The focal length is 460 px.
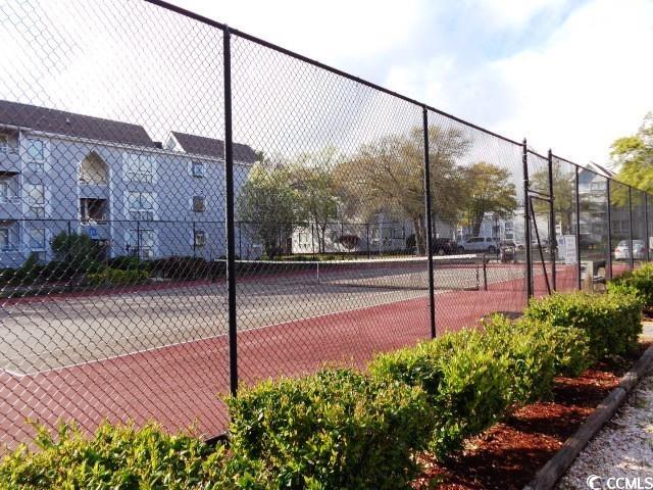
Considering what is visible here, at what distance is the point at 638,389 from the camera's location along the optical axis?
466cm

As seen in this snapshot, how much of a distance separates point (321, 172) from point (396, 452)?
2858 millimetres

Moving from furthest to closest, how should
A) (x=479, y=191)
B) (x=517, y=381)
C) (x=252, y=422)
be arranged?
(x=479, y=191) > (x=517, y=381) > (x=252, y=422)

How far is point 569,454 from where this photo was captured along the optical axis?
3.20m

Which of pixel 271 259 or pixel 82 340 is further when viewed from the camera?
pixel 82 340

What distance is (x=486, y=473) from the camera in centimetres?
298

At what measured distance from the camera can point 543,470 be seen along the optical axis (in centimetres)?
291

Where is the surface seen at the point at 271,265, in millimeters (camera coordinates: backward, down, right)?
(-9047, 413, -1077)

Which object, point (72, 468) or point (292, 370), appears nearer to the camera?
point (72, 468)

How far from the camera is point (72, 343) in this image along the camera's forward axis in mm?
8727

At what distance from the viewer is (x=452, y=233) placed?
286 inches

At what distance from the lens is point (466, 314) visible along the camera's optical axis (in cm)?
977

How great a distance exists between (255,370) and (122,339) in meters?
4.33

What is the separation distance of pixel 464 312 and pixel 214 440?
8.04 metres

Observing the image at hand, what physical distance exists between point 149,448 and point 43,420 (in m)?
3.36

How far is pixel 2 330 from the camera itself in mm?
10930

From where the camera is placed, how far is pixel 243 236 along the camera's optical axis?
23.4ft

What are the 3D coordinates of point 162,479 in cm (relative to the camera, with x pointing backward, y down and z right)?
(-162, 83, -58)

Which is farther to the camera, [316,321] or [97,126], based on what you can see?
[316,321]

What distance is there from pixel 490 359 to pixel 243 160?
2.63 metres

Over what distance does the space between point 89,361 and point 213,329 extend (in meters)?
2.80

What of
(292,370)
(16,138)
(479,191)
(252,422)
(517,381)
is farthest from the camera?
(479,191)

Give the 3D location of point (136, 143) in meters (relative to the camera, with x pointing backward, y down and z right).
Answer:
(-3.12, -0.69, -1.29)
